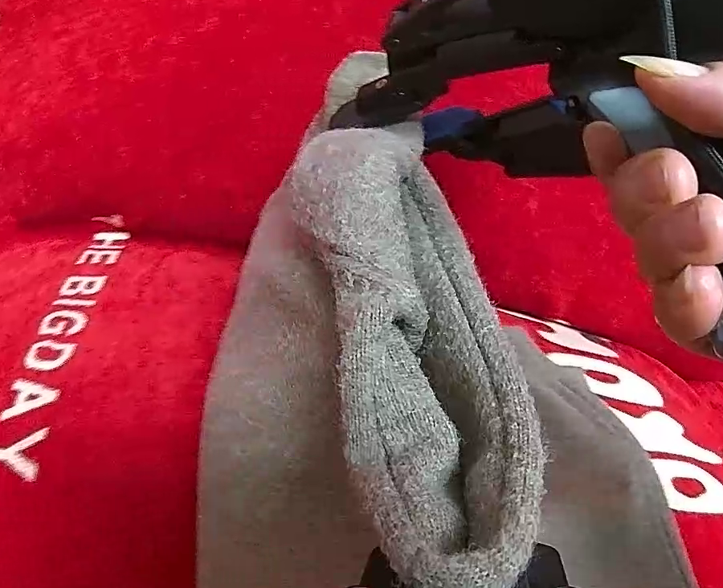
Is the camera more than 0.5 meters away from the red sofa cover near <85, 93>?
No.
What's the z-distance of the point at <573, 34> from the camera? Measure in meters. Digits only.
0.13
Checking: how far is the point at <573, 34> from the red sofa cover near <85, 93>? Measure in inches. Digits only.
13
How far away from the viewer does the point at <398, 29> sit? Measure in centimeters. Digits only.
16
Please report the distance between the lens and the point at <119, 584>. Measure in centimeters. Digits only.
16
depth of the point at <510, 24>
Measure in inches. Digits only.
5
